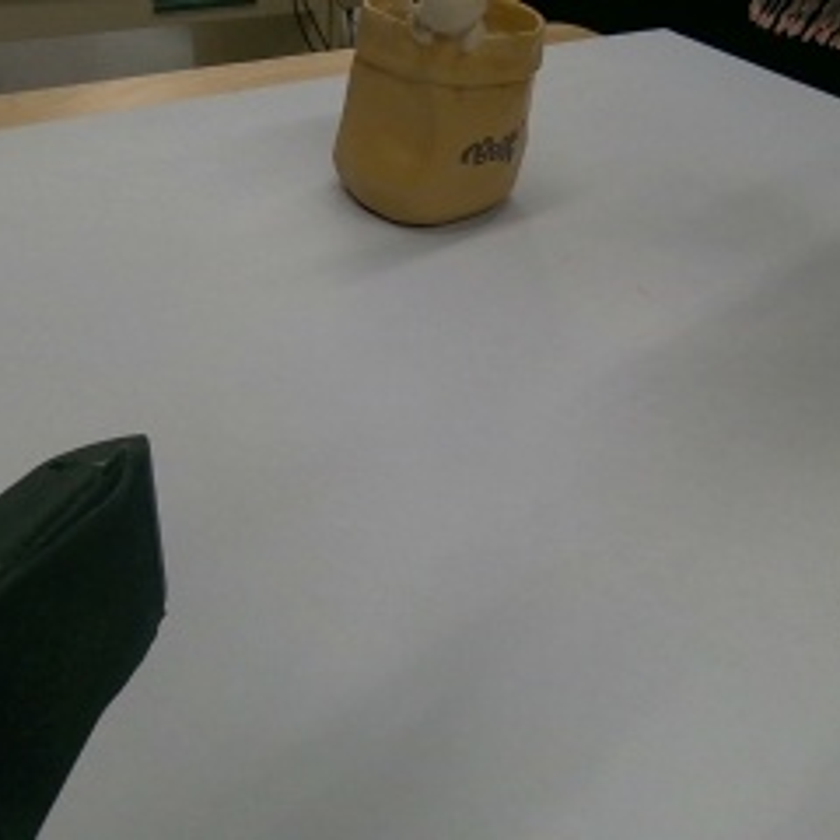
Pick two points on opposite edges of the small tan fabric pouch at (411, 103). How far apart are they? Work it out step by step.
Physical span ~ 7.5 cm
Opposite edges: (347, 92), (526, 125)
Apparent span = sqrt((526 - 347)**2 + (125 - 92)**2) = 182 px
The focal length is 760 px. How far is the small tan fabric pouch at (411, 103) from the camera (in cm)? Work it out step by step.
Depth = focal length * physical span / apparent span = 760 * 7.5 / 182 = 31.3 cm
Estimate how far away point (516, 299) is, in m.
0.295
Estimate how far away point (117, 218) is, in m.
0.305
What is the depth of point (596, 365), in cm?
26.9
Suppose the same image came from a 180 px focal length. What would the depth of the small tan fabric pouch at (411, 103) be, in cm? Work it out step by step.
Depth = focal length * physical span / apparent span = 180 * 7.5 / 182 = 7.4 cm
